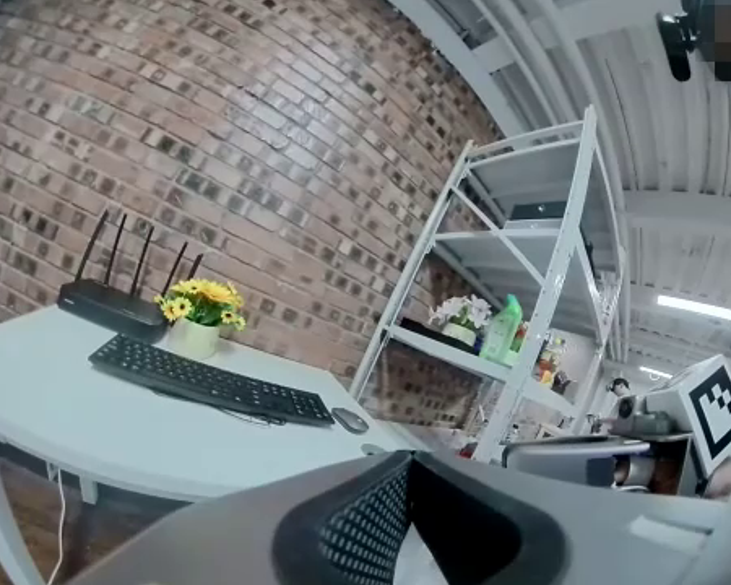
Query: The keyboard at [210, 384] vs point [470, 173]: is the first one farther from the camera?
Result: no
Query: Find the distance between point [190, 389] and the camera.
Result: 34 cm
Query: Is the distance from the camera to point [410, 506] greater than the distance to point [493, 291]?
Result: no
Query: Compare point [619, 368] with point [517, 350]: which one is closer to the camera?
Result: point [517, 350]
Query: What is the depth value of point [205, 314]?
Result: 53 cm
